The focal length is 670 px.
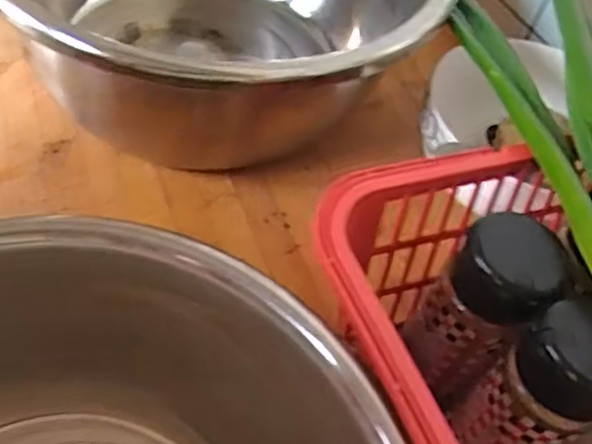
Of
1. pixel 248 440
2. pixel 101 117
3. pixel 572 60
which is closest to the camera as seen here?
pixel 248 440

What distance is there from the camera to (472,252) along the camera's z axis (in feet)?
0.924

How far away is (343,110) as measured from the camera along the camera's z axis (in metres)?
0.414

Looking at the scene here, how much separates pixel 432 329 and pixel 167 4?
1.190 ft

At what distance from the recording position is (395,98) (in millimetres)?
511

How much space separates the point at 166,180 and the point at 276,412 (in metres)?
0.192

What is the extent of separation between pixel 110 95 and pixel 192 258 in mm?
131

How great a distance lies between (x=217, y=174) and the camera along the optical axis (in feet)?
1.363

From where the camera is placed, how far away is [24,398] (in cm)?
27.8

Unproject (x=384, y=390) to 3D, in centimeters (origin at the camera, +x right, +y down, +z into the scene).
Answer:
(2.8, 5.5, 23.6)

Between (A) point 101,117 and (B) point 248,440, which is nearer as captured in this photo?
(B) point 248,440

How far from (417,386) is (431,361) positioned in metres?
0.089

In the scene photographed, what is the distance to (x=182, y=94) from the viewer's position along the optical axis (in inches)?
12.67

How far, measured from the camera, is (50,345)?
276 mm

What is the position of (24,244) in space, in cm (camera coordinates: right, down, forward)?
(-10.8, 0.9, 25.8)

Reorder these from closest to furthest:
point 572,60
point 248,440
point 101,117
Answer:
point 248,440 < point 572,60 < point 101,117

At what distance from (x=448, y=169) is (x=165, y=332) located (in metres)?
0.138

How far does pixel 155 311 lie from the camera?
0.272 m

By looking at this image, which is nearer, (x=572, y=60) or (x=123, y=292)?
(x=123, y=292)

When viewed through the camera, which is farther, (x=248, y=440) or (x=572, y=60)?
(x=572, y=60)

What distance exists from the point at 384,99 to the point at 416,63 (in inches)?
1.53

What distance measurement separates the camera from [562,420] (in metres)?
0.274

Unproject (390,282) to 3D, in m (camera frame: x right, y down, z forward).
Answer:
(0.044, 0.029, 0.341)
